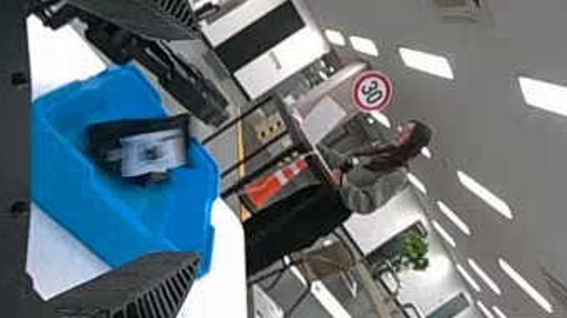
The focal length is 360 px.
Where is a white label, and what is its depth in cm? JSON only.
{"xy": [152, 149], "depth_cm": 50.6}
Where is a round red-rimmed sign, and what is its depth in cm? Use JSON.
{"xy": [371, 89], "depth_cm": 394.0}
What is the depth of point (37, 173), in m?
0.323
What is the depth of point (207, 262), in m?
0.413
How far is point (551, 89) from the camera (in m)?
2.720
